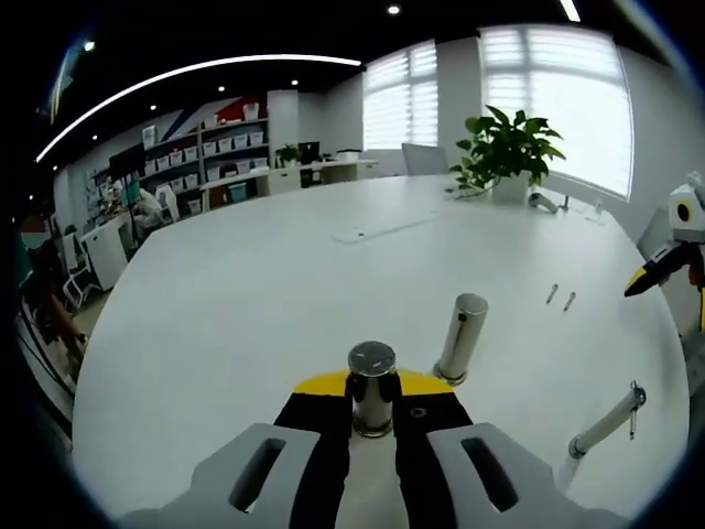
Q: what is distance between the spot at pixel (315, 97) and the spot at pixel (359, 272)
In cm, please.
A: 604.9 centimetres.
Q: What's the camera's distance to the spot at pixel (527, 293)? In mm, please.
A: 231 millimetres.
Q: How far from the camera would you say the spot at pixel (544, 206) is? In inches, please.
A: 25.9 inches.
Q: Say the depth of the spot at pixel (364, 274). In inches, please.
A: 10.9 inches.
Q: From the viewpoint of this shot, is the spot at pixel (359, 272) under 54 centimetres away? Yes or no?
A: Yes.
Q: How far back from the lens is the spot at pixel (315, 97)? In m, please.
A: 4.447 metres.
